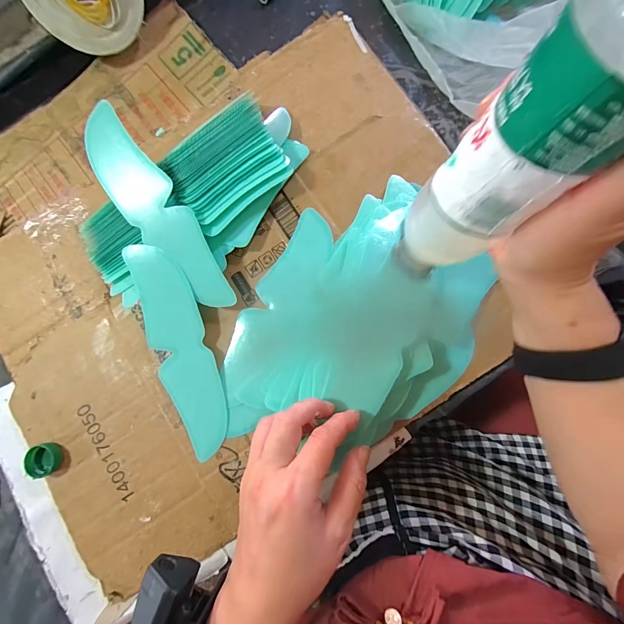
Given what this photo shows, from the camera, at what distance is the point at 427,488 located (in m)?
0.328

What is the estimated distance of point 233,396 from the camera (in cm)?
31.7

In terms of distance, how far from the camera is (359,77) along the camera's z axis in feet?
1.140

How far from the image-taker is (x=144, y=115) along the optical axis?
37.9 cm

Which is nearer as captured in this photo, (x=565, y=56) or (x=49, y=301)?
(x=565, y=56)

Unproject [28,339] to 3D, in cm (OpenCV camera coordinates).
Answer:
(-31.2, 3.0, 34.6)

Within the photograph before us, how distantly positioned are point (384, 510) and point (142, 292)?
0.329 m

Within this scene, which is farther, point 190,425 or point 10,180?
point 10,180

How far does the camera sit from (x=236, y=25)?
387 millimetres

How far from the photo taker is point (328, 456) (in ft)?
0.729

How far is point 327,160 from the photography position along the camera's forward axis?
1.077 feet

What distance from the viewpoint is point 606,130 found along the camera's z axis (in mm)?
114

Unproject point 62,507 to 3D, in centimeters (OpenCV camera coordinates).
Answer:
(-25.6, 20.1, 32.3)

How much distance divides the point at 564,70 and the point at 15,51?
548 mm

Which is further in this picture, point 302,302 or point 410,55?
point 410,55

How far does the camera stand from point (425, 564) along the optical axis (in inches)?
9.18

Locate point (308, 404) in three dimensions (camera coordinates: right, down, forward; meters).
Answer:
(-0.003, 0.073, 0.247)

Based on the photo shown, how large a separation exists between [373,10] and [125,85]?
31.1 cm

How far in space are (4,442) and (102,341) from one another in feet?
0.544

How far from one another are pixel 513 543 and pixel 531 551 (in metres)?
0.015

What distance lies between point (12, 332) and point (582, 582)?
1.971 ft

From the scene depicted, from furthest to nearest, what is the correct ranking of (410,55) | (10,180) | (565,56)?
1. (10,180)
2. (410,55)
3. (565,56)

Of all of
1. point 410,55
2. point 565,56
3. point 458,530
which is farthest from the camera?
point 410,55
